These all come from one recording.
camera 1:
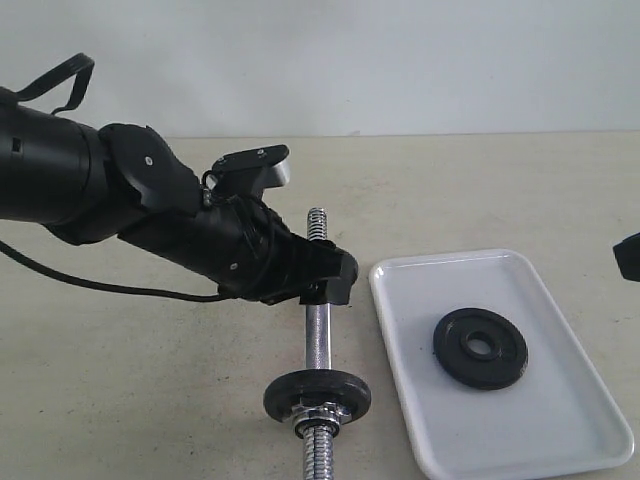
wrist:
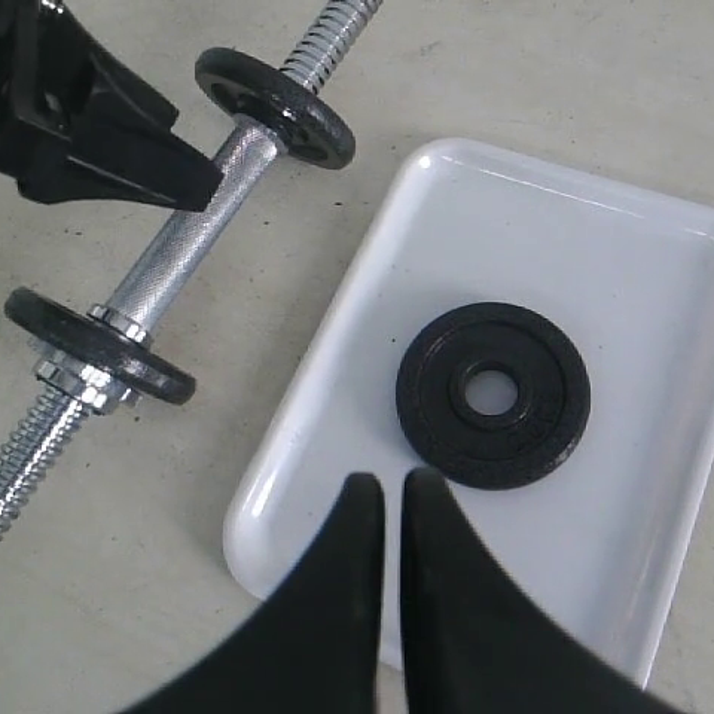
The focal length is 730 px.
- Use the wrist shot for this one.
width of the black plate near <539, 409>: 9.3 centimeters
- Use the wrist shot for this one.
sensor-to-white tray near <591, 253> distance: 39.3 centimeters
